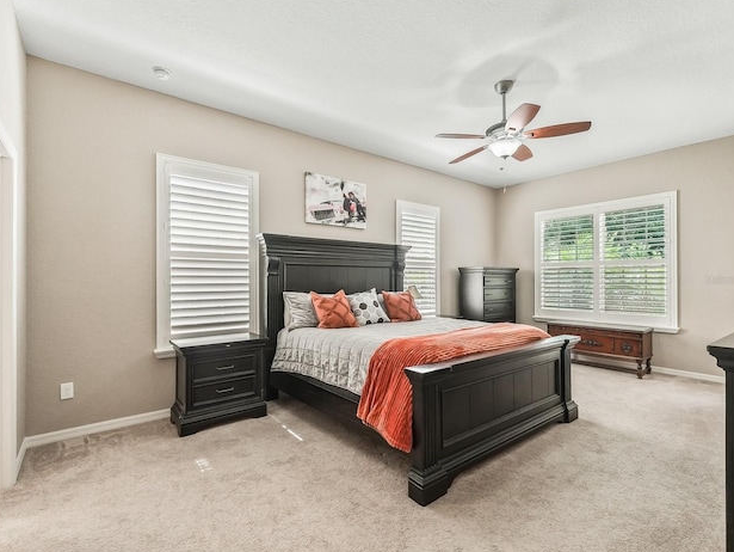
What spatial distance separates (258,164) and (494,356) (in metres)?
3.02

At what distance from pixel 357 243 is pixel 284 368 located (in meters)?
1.70

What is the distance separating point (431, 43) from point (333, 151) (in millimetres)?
2112

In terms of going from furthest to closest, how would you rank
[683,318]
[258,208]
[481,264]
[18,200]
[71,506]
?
1. [481,264]
2. [683,318]
3. [258,208]
4. [18,200]
5. [71,506]

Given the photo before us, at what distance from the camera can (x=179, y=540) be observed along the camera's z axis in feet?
5.88

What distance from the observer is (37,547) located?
175 centimetres

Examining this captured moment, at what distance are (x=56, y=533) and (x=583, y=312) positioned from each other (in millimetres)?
6076

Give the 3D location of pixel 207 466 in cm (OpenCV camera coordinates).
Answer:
(-105, 125, 251)

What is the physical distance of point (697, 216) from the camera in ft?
15.1

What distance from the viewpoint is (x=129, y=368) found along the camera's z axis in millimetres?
3234

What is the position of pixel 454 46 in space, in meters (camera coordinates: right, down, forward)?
(0.62, -1.63, 2.74)

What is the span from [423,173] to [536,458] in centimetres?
413

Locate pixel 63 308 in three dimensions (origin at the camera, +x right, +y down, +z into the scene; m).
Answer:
(-2.33, 0.25, 2.96)

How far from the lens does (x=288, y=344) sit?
3.63 metres

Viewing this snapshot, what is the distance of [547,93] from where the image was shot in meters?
3.39

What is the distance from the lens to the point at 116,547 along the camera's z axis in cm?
175

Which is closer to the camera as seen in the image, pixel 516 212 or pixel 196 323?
pixel 196 323

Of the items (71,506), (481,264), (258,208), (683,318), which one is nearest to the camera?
(71,506)

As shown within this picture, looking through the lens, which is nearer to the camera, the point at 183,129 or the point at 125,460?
the point at 125,460

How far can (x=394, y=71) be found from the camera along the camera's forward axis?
3080 mm

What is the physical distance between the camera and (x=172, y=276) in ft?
11.3

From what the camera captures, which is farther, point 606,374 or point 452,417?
point 606,374

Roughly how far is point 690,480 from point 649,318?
3.29 m
